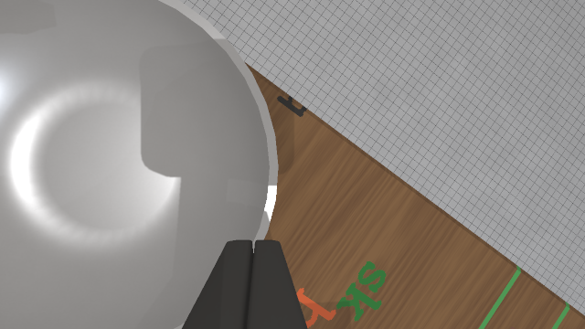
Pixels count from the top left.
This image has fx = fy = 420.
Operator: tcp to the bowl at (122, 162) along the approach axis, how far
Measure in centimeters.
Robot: 6.3 centimetres
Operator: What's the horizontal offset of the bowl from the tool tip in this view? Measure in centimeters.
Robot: left by 5.8 centimetres
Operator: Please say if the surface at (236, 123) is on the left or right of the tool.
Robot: left
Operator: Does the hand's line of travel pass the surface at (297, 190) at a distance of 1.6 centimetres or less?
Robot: no
